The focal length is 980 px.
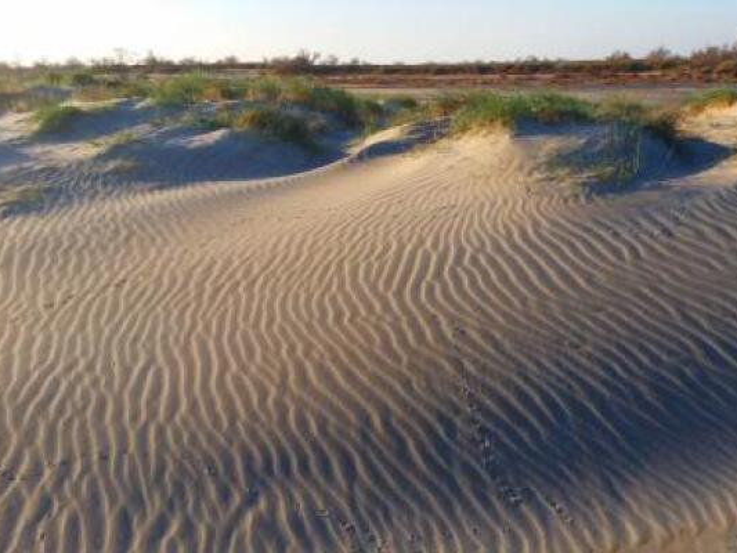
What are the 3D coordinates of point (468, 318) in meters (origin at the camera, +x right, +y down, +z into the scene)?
(0.73, 0.31, 7.14)

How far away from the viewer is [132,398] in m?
6.58

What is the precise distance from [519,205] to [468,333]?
2.58 m

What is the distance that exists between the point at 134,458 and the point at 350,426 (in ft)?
4.35

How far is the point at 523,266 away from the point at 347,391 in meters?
2.16

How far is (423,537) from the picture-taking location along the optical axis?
529 centimetres

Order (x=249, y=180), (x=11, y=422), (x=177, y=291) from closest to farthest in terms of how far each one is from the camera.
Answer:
(x=11, y=422) → (x=177, y=291) → (x=249, y=180)

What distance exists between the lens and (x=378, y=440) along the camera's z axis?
237 inches

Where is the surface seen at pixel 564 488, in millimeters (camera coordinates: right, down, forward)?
(1132, 1224, 5610)

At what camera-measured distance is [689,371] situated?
21.5 feet

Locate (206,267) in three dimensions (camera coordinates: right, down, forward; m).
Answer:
(-1.44, -0.08, 8.77)

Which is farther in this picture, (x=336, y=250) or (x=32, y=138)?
(x=32, y=138)

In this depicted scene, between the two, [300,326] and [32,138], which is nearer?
[300,326]

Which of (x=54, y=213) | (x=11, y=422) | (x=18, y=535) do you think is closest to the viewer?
(x=18, y=535)

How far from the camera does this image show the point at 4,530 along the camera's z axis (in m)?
5.44

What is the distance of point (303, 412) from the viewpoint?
6.29 metres

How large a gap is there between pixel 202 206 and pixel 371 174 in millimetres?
2228

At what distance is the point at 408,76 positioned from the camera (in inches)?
1727

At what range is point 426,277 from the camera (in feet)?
25.7

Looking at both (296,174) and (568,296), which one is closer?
(568,296)

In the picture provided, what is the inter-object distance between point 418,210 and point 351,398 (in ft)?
11.4

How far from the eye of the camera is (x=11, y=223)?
10874mm

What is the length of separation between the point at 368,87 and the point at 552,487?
1203 inches
